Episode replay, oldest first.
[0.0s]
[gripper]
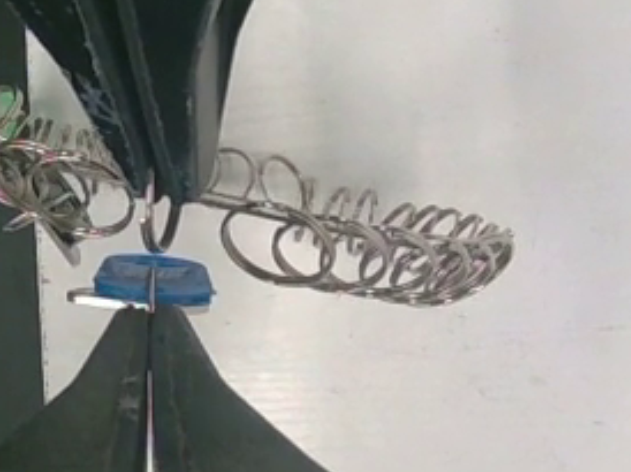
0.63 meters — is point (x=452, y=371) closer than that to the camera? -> Yes.
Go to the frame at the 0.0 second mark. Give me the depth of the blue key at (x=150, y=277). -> The depth is 0.163 meters.
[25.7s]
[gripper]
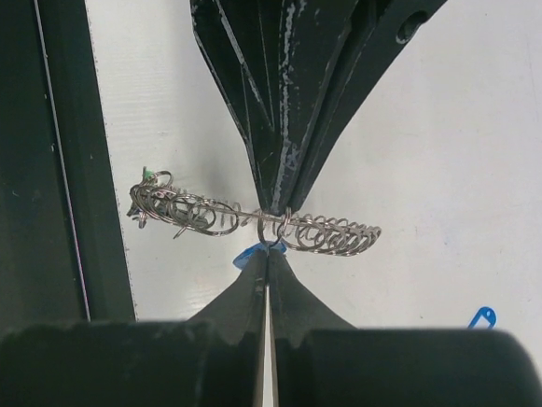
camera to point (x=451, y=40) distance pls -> About 0.376 meters.
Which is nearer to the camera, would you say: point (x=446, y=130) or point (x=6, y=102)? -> Point (x=6, y=102) sits closer.
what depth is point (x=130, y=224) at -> Point (x=130, y=224) sits about 0.290 meters away.
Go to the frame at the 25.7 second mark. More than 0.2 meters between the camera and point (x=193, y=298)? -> Yes.
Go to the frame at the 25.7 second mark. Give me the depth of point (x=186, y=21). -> Around 0.310 meters.
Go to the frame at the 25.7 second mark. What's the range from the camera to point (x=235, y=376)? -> About 0.049 meters.
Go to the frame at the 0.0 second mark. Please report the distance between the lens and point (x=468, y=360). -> The depth is 0.327 meters.
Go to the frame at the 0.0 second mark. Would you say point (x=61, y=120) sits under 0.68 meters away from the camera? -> Yes.
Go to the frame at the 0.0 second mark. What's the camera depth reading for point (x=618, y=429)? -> Close to 0.338 meters.
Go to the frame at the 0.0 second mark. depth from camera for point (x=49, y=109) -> I'd say 0.299 meters.
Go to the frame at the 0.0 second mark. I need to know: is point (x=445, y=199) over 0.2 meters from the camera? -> Yes.
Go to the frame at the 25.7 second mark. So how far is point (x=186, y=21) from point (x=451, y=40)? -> Best guess: 0.266 meters.
